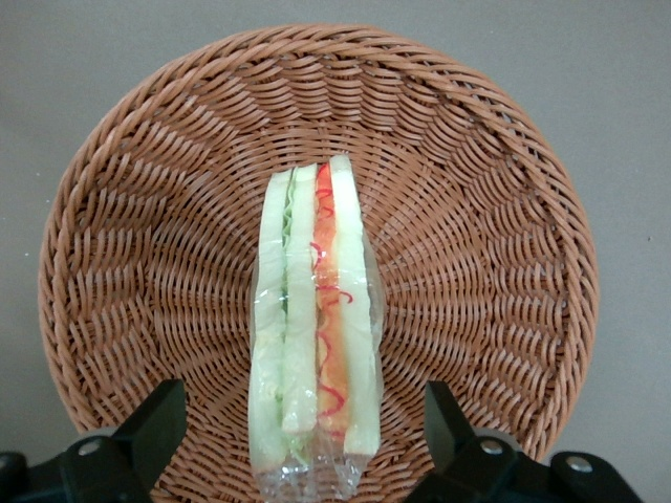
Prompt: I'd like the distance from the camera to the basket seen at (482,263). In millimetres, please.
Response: 250

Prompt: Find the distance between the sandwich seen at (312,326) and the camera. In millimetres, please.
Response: 162

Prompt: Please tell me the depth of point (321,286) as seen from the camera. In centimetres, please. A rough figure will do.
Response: 17

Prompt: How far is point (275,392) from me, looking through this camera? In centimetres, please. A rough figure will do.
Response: 15

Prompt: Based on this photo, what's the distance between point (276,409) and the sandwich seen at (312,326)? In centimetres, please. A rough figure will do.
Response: 3

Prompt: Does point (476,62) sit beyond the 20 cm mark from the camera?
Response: Yes

